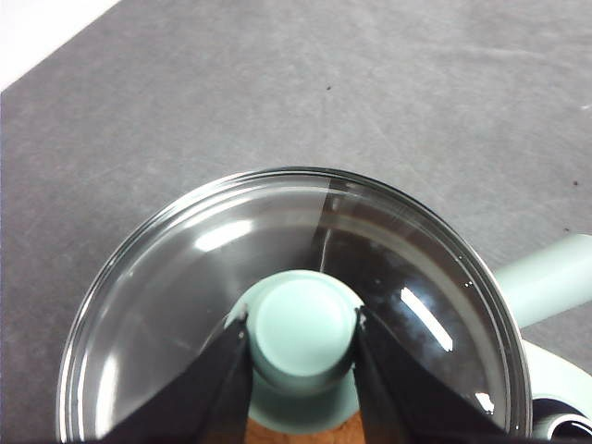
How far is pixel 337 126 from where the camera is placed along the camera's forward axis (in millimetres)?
402

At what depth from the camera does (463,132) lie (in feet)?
1.311

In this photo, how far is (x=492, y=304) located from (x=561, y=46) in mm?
434

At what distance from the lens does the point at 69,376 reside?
0.146 m

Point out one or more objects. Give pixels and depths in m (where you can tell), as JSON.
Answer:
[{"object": "potato", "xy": [329, 433]}, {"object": "knob", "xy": [304, 330], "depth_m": 0.113}]

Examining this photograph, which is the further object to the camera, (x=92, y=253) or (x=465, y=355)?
(x=92, y=253)

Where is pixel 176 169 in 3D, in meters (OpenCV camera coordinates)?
(-0.112, -0.046, 0.371)

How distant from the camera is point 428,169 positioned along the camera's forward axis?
14.82 inches

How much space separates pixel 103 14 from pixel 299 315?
1.677ft

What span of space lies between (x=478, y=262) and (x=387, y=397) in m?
0.103

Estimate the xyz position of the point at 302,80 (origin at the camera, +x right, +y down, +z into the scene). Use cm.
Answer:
(0.0, -14.6, 43.3)

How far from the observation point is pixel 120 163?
37.4cm

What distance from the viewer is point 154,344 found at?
6.82 inches

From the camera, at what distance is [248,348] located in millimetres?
107

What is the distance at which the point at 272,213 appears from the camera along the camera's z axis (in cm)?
19.1

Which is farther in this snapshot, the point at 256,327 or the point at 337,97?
the point at 337,97

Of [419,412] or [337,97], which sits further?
[337,97]
